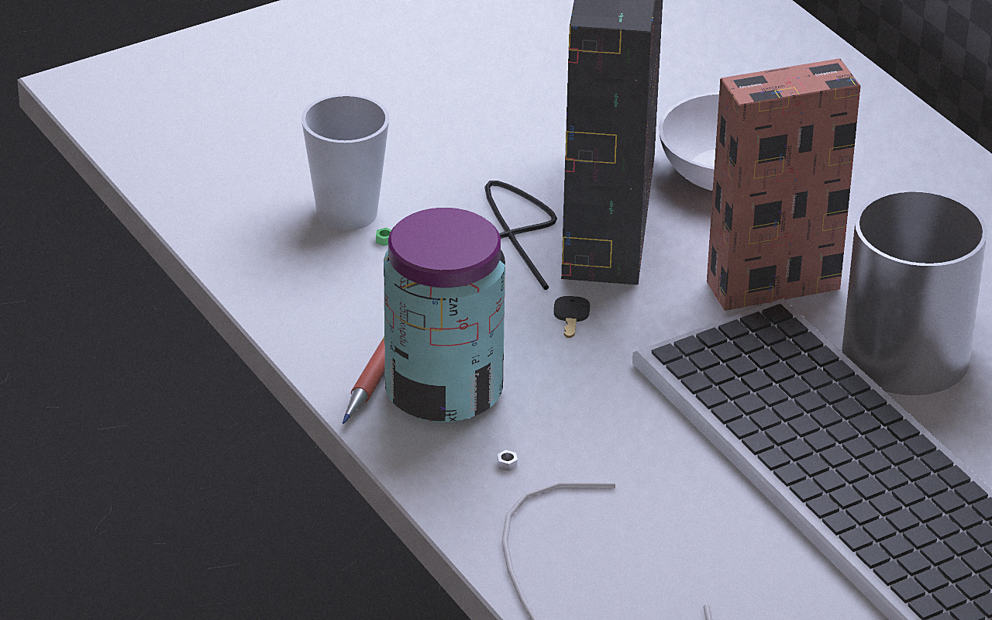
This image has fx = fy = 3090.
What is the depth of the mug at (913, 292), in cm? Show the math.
Real span: about 14.5 cm
Endpoints: (902, 393), (925, 190)
Apparent span = sqrt((925 - 902)^2 + (393 - 190)^2) = 204 px
Depth = focal length * real span / apparent span = 3090 * 14.5 / 204 = 219.6 cm
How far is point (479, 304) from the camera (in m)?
2.088
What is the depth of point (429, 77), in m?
2.500
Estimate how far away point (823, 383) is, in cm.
216.1
